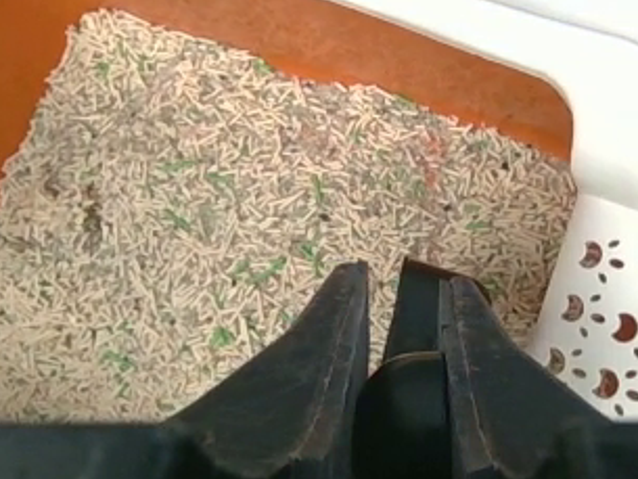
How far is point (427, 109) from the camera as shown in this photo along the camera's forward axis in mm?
355

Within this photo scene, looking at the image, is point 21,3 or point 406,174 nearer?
point 406,174

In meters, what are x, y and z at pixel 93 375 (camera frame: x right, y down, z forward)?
(-0.106, 0.064, 0.410)

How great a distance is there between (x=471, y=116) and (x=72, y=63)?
8.58 inches

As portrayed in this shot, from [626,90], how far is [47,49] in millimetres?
324

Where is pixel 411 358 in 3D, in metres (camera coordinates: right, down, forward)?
(0.013, 0.016, 0.111)

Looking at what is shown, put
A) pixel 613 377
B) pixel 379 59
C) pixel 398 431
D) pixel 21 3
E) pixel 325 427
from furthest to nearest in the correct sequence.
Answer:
1. pixel 21 3
2. pixel 379 59
3. pixel 613 377
4. pixel 398 431
5. pixel 325 427

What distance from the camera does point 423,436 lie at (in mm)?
101

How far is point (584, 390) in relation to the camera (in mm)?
218

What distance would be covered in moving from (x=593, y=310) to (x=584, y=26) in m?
0.078

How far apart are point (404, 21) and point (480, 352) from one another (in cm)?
14.0

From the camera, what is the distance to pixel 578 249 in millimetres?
227

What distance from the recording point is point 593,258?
0.224 m

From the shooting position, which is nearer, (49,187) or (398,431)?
(398,431)

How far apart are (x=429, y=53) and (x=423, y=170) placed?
0.060 metres

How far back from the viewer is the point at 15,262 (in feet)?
1.409

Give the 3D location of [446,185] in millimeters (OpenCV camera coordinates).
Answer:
(55, -23, 348)

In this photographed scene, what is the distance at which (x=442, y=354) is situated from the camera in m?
0.107

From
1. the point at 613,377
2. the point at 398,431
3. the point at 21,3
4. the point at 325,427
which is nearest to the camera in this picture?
the point at 325,427

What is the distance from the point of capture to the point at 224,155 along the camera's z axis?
397 millimetres

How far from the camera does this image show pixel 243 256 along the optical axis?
0.387 meters

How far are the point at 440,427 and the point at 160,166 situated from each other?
1.068 ft

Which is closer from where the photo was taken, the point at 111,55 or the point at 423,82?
the point at 423,82
